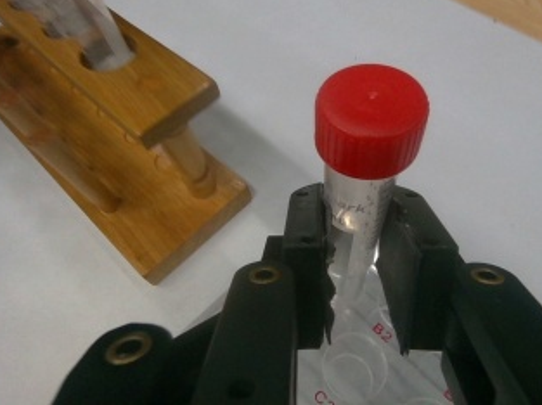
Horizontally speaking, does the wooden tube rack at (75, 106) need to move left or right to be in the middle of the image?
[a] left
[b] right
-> [b]
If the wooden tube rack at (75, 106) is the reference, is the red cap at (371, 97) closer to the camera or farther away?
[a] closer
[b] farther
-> [a]
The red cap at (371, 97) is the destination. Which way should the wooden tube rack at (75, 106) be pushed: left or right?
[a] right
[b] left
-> [a]
